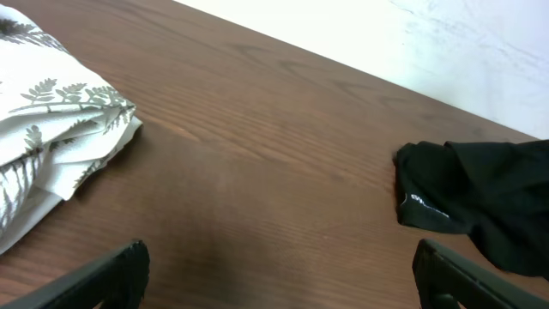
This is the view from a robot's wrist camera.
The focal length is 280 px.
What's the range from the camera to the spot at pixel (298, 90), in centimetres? The distance between the lens and the spot at pixel (298, 90) is 46.0 cm.
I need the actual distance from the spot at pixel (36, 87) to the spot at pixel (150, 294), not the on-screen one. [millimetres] The straight-line distance between the spot at pixel (36, 87) and the spot at pixel (150, 294) is 149 mm.
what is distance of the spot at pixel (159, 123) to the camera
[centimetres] From the viewpoint of this photo, the spot at pixel (159, 123) is 30.7 cm away.
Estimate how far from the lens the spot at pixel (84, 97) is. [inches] Looking through the camera, the spot at pixel (84, 97) is about 6.4 in away.
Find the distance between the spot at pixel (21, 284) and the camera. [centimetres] The spot at pixel (21, 284) is at a depth of 17.5 cm.
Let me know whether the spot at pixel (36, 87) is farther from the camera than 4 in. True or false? true
